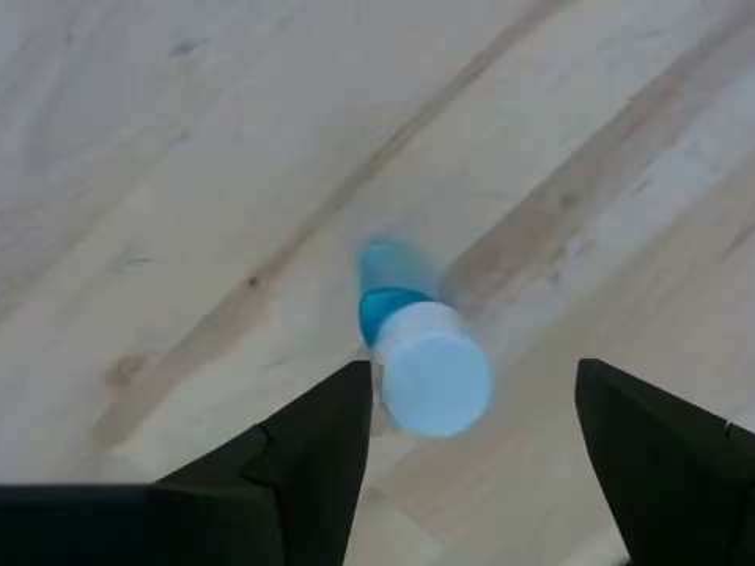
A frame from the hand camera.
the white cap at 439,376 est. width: 0.02 m
